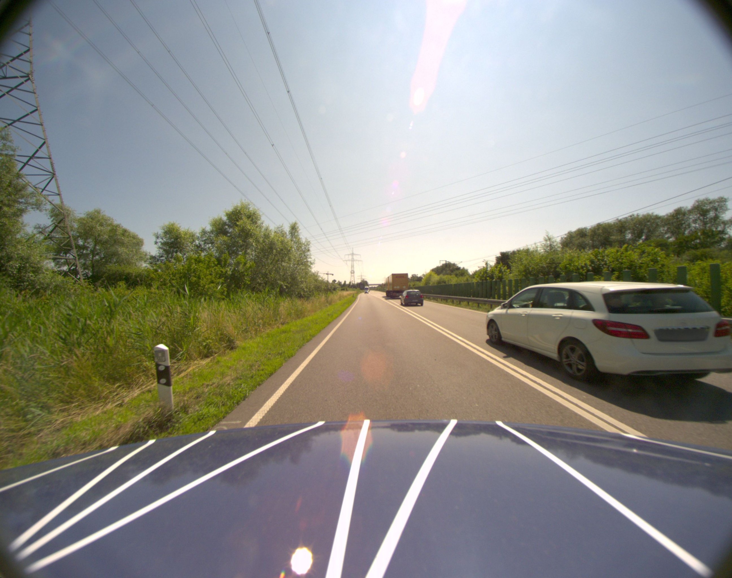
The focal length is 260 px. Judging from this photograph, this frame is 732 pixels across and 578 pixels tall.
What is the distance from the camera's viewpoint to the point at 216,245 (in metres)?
15.0

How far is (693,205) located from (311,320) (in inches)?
2512

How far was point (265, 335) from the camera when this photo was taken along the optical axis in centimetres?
959

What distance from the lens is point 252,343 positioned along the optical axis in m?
8.44

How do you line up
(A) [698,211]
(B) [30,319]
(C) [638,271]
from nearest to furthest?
(B) [30,319]
(C) [638,271]
(A) [698,211]

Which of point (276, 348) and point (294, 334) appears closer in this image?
point (276, 348)

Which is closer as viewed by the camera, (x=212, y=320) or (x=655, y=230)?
(x=212, y=320)

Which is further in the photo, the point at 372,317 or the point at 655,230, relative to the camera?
the point at 655,230

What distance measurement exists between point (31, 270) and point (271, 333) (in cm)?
1624

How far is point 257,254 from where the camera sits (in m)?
17.5

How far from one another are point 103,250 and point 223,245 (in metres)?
29.3

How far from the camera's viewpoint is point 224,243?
1740 cm

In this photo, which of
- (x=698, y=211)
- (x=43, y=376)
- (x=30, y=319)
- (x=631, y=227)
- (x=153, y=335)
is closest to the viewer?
(x=43, y=376)

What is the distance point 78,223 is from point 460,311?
45946mm

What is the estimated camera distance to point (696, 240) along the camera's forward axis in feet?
101

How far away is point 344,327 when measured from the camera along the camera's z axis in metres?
11.7

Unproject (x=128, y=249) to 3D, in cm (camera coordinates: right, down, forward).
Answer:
(-3187, -570, 3421)

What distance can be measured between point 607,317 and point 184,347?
739 centimetres

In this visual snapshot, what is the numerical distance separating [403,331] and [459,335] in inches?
84.5

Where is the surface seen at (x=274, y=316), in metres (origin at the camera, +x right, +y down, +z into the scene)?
(-4.06, 1.09, 11.18)

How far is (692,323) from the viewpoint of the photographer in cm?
262

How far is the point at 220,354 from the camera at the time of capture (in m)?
6.58

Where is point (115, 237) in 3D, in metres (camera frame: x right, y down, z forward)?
(-32.06, -6.96, 32.66)
